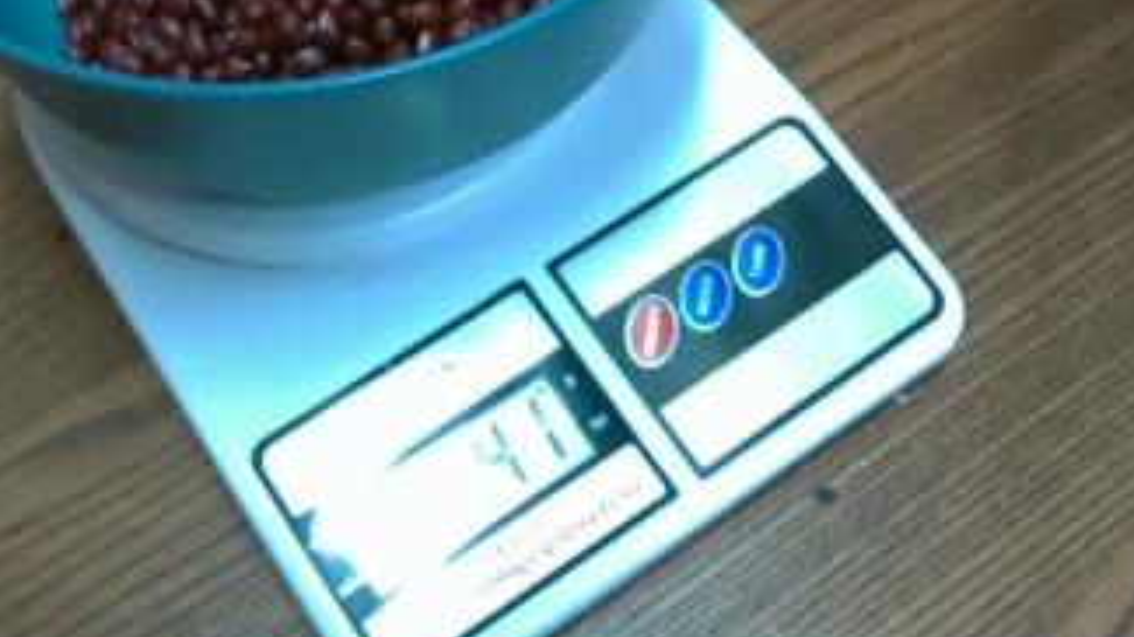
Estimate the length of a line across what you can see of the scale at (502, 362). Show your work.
Physical span ≈ 15.1 cm
Edge pixels: (194, 427), (772, 65)
Span in pixels = √((772 − 194)² + (427 − 65)²) = 682 px
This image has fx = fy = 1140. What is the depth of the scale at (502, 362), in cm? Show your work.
Depth = focal length × physical span / span in pixels = 1140 × 15.1 / 682 = 25.2 cm
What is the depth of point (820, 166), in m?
0.25
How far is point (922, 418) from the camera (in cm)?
25.0
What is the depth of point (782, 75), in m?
0.29
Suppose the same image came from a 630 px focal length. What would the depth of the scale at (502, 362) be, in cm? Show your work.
Depth = focal length × physical span / span in pixels = 630 × 15.1 / 682 = 13.9 cm
